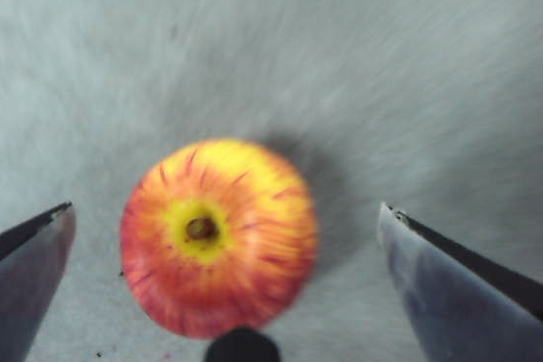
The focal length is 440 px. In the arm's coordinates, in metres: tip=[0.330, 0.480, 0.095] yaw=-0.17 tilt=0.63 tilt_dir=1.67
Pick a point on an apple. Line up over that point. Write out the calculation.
Apple: at (218, 235)
Spot straight below the gripper: (241, 216)
Error right in the image ~ -0.008 m
Error up in the image ~ -0.006 m
Image right, in the arm's axes = (cos(yaw), sin(yaw)) = (cos(-0.17), sin(-0.17)) = (0.986, -0.169)
Image up, in the arm's axes = (-sin(yaw), cos(yaw)) = (0.169, 0.986)
Move = error right * image right + error up * image up = -0.008 * (0.986, -0.169) + (-0.006) * (0.169, 0.986) = (-0.009, -0.005) m
New position = tip + move = (0.330, 0.480) + (-0.009, -0.005) = (0.321, 0.475) m
Distance to move = sqrt((-0.009)**2 + (-0.005)**2) = 0.010 m
Already lined up (within 0.02 m)? 0.010 < 0.02, so yes
